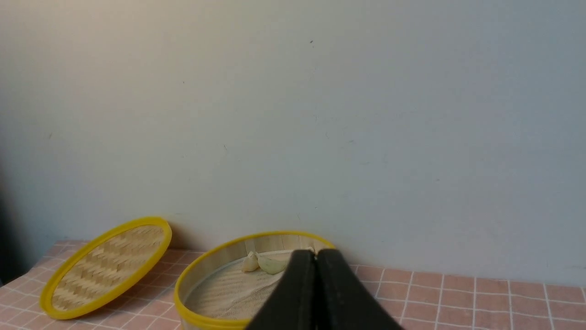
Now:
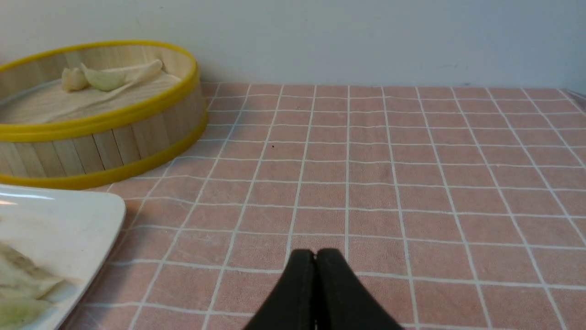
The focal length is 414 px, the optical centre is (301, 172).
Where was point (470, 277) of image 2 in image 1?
out of view
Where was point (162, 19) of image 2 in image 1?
[316, 215]
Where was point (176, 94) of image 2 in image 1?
hidden
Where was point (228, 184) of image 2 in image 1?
out of view
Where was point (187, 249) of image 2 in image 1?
out of view
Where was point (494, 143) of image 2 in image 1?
out of view
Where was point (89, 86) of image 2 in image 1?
[259, 268]
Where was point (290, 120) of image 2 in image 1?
[418, 314]
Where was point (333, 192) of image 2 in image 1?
out of view
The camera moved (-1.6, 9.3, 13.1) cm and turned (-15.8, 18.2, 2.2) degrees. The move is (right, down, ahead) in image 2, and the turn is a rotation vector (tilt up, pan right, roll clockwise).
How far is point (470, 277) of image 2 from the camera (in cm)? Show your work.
Same point in image 1: out of view, so can't triangulate
Estimated depth ≈ 31.0 cm
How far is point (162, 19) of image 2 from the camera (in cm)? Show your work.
Same point in image 1: (316, 215)
Lens distortion: small
With the camera's turn undone = (316, 215) rotated by (15.8, -18.2, -2.2) degrees = (179, 100)
Disparity in y = 100 − 19 = 81 px
Pixels from centre = 100 − 172 = -72 px
Depth = (focal length × move down − pixels from centre × move ahead) ÷ disparity = (414 × 9.3 − (-72) × 13.1) ÷ 81 = (3850.2 − (-943.2)) ÷ 81 = 4793.4 ÷ 81 = 59.2 cm
